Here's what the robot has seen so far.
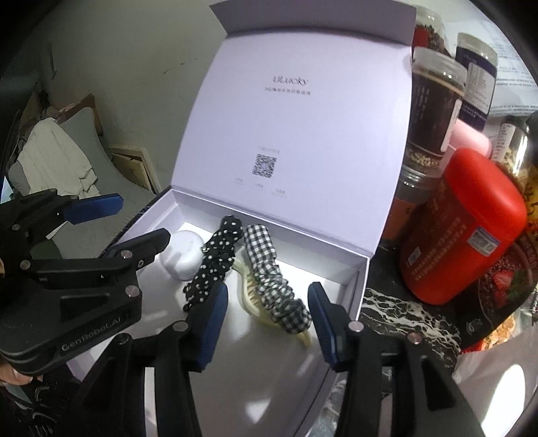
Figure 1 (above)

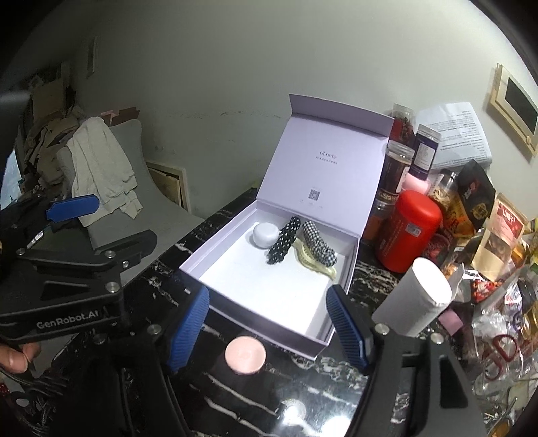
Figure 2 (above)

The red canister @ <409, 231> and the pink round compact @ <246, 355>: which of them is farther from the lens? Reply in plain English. The red canister, I'd say.
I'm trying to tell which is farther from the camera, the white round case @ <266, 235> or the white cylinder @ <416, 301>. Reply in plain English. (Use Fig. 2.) The white round case is the more distant one.
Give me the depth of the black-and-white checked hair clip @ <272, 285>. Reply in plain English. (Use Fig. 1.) 14.6 cm from the camera.
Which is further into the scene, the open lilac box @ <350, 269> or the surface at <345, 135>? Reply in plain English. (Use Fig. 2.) The surface at <345, 135>, by depth.
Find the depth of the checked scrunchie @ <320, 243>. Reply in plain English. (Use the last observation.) That's 33.9 cm.
